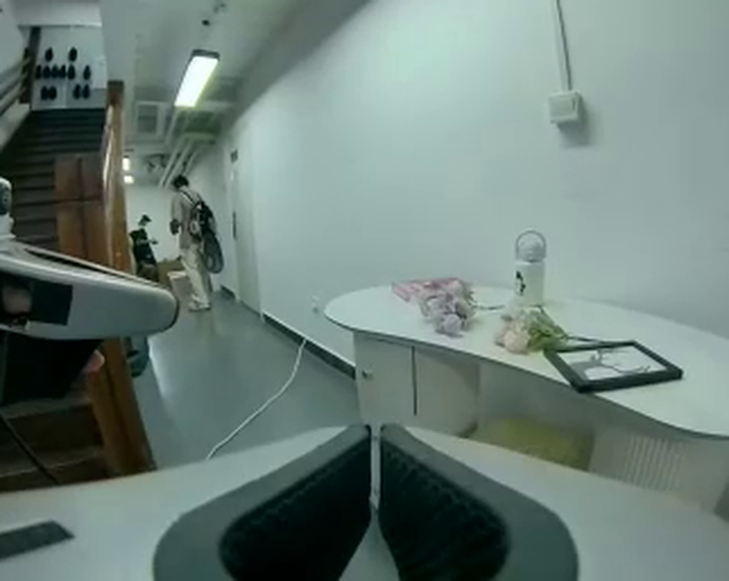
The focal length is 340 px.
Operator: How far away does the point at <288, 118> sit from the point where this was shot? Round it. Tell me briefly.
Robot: Estimated at 2.4 metres.
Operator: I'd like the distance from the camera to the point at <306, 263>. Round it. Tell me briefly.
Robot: Estimated at 2.5 metres.
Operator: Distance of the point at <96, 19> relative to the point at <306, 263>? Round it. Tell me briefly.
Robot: 4.3 metres
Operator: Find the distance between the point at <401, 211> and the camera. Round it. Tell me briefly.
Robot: Depth: 1.5 metres.
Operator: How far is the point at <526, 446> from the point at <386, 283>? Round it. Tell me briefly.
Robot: ~1.1 metres
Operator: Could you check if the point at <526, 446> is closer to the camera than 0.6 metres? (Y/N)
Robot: N.
